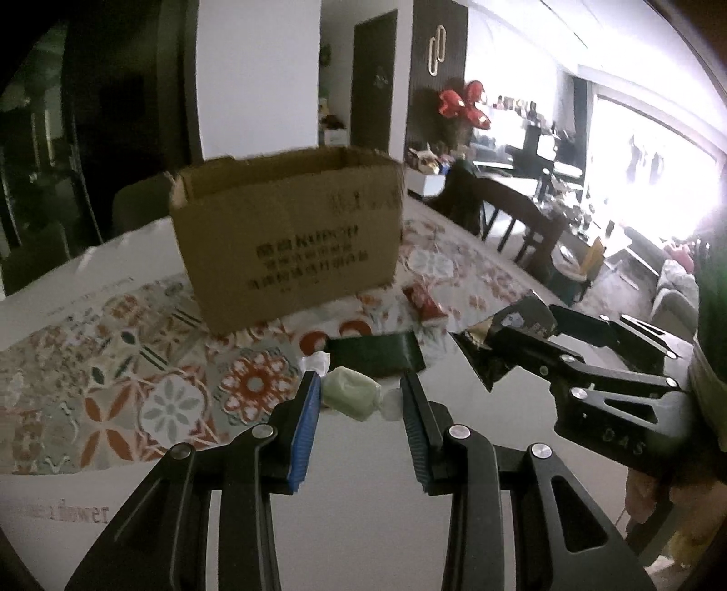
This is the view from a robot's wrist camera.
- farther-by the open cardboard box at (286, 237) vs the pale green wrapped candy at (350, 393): 5.0 in
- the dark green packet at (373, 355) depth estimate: 10.1 in
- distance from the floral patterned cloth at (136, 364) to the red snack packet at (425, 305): 13.2 in
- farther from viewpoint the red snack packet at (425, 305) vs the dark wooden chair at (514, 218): The dark wooden chair
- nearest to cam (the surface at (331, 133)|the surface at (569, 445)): The surface at (569, 445)
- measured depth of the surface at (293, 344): 10.8 in
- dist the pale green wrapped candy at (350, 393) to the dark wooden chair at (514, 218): 24.4 in
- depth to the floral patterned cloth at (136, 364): 9.3 in
